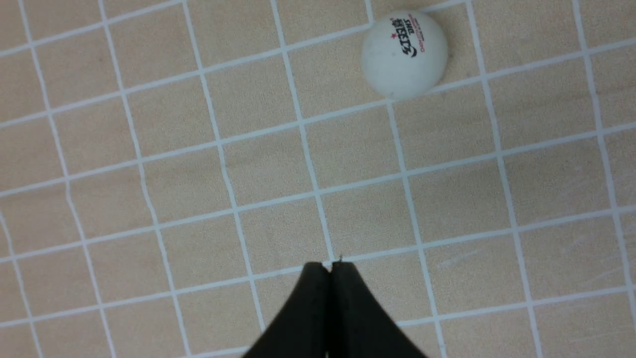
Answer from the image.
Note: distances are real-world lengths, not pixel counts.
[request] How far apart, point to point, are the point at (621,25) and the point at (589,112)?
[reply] approximately 4.3 centimetres
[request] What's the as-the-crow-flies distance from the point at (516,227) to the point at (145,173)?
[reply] approximately 20.3 centimetres
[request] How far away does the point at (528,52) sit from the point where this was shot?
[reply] approximately 22.1 centimetres
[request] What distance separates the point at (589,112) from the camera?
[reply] approximately 21.9 centimetres
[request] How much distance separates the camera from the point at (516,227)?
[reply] approximately 22.9 centimetres
